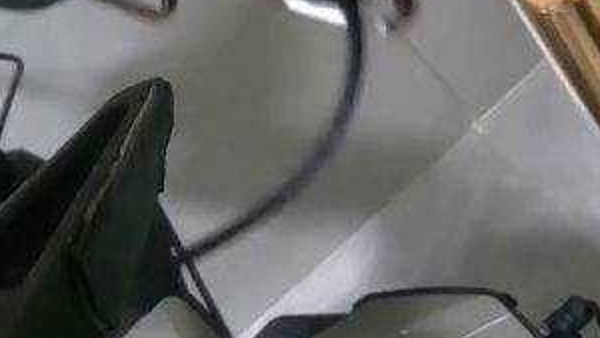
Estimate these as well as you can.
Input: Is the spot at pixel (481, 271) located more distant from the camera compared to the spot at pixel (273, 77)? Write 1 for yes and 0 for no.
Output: 1
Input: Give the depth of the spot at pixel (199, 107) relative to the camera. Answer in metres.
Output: In camera coordinates, the spot at pixel (199, 107) has a depth of 0.899 metres.
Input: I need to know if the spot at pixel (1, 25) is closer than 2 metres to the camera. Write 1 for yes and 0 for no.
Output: 1
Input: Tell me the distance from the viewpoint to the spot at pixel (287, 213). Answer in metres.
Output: The distance from the camera to the spot at pixel (287, 213) is 1.088 metres.
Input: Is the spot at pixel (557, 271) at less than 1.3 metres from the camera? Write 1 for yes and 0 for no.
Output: 1
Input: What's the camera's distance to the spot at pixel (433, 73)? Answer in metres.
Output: Relative to the camera, the spot at pixel (433, 73) sits at a depth of 1.030 metres.
